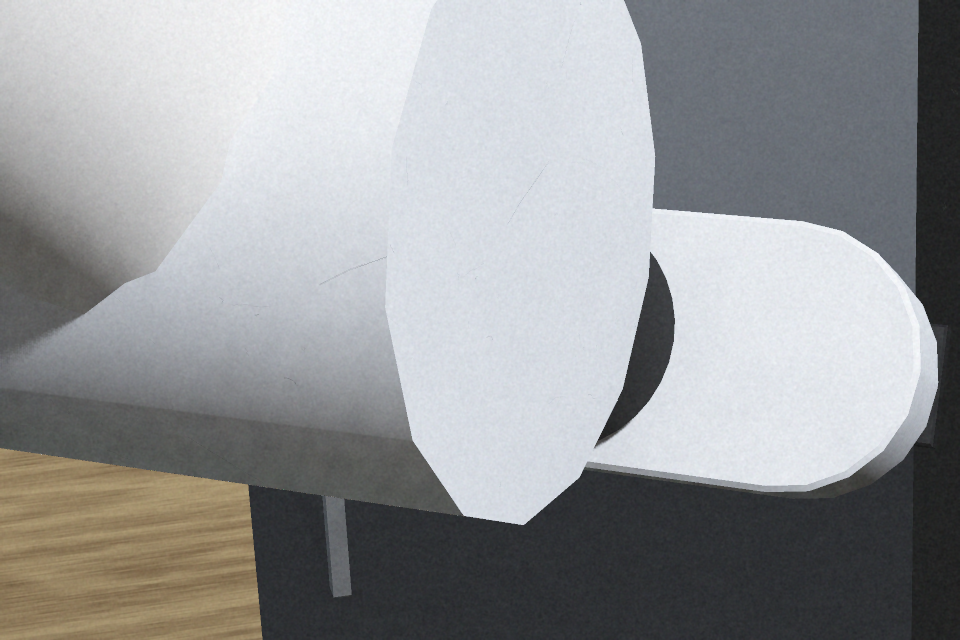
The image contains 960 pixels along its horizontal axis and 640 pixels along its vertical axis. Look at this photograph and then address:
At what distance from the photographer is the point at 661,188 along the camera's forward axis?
12.778ft

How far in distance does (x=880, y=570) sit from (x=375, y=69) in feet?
10.396

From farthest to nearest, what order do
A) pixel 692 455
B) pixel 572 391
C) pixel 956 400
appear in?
pixel 956 400 > pixel 692 455 > pixel 572 391

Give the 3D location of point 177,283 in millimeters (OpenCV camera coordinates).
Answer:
(-33, -4, 208)

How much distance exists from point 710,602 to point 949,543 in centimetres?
244.5

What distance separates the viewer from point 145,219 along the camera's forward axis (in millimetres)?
204

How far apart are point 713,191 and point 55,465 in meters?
3.208

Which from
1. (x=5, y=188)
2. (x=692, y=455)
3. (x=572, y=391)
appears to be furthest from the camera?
(x=692, y=455)

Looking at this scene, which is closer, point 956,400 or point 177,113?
point 177,113

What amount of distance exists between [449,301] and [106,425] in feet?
0.156

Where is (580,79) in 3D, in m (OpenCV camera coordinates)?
(0.012, -0.029, 0.234)

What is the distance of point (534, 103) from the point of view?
223mm

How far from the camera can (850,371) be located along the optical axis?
33.8 centimetres

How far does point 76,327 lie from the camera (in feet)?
0.716

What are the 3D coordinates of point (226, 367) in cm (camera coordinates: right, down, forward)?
(-2.8, 0.5, 21.1)

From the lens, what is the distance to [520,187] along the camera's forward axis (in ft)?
0.728

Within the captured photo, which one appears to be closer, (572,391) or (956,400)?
(572,391)

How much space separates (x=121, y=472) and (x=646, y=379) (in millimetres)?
486

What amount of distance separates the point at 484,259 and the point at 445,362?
0.045 feet

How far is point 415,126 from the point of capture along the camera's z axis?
0.652 feet

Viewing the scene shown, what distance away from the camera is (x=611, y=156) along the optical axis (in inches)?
9.62

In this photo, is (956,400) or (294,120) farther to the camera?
(956,400)

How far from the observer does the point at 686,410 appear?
1.139ft
